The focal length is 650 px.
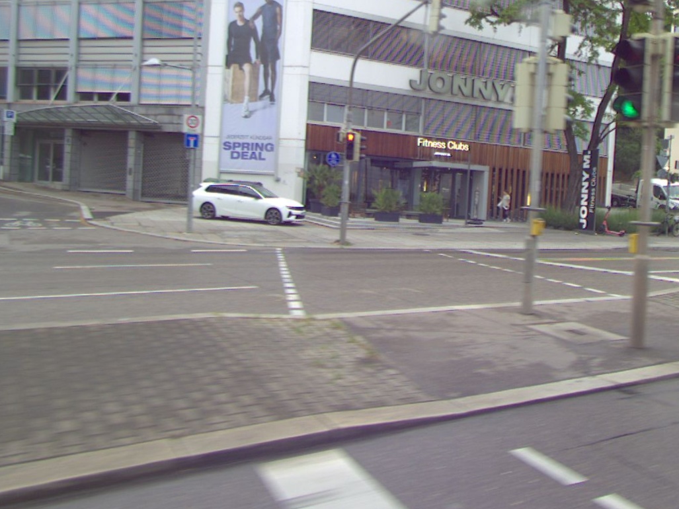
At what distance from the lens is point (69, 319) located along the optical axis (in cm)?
643

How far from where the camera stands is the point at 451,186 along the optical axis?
109 feet

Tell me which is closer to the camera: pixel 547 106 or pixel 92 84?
pixel 547 106

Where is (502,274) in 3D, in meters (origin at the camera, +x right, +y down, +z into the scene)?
(3.15, 0.36, 12.46)

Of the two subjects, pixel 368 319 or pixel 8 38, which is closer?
pixel 368 319

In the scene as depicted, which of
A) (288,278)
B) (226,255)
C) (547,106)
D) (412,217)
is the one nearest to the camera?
(547,106)

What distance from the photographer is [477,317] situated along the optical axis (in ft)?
24.6

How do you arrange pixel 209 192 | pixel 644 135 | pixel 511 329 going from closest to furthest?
pixel 644 135 < pixel 511 329 < pixel 209 192

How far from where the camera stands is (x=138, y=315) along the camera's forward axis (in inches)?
259

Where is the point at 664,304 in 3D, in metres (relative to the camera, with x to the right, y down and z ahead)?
(4.53, 0.67, 8.85)

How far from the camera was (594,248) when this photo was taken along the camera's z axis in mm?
20153

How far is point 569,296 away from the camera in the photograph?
29.8ft

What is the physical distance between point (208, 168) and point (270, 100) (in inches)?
176

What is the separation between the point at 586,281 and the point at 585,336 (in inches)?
196

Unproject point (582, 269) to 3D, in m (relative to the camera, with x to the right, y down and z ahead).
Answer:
(5.12, 0.30, 13.46)

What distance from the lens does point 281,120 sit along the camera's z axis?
30.8 meters

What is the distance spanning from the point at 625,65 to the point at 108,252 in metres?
12.1

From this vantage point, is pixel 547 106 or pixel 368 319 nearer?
pixel 368 319

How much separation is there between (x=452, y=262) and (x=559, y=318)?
21.9 ft

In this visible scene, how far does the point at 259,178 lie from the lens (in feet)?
103

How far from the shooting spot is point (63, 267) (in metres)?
12.1

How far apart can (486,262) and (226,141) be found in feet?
65.3

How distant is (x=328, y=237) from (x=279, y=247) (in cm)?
302
